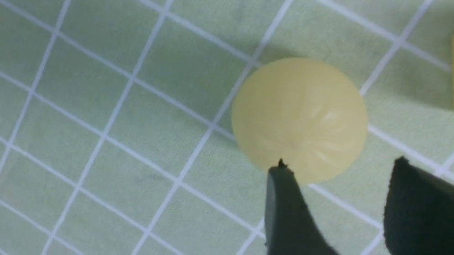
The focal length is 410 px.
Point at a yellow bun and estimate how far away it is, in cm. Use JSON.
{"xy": [298, 104], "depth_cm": 16.0}
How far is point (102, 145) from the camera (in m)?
0.233
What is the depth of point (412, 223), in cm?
9.5
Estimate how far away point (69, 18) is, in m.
0.218
